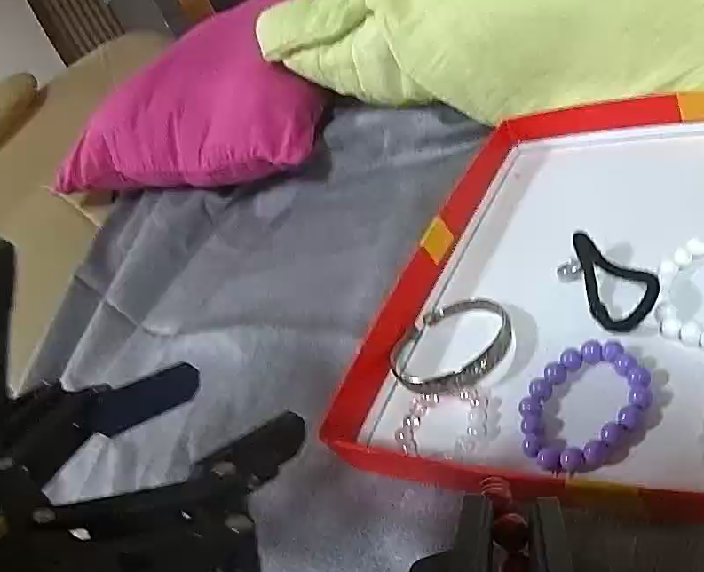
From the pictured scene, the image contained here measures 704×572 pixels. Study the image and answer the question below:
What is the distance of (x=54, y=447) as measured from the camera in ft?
0.601

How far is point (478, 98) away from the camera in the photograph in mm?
395

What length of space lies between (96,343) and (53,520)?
20.05 inches

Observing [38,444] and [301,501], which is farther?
[301,501]

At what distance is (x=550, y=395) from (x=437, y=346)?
78 millimetres

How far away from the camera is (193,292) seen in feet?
1.825

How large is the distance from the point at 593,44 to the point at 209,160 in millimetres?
419

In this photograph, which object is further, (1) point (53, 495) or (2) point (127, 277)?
(2) point (127, 277)

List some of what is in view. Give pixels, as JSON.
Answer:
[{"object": "purple bead bracelet", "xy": [586, 405]}, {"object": "red bead bracelet", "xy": [510, 556]}]

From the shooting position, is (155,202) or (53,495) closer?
(53,495)

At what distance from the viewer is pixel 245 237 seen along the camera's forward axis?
59.0cm

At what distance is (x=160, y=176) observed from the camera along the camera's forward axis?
0.642 metres

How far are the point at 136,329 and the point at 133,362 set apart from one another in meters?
0.074

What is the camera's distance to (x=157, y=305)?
0.606m

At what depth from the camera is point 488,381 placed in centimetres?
24.0

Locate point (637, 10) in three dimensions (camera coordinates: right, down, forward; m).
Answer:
(0.170, -0.190, 0.291)

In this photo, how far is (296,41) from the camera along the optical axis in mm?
503

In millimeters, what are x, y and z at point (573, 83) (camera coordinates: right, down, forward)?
(147, -150, 349)
